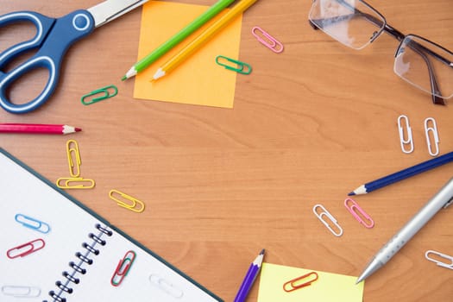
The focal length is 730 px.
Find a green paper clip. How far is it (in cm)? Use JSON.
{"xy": [100, 95], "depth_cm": 53.2}
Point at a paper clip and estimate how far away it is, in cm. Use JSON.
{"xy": [434, 136], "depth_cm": 52.3}
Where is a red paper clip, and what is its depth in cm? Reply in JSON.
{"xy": [25, 248], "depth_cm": 52.3}
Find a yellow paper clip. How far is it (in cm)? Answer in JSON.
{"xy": [75, 183], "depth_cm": 52.7}
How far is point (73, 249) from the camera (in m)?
0.523
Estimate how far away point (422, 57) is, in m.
0.527
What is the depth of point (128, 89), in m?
0.532
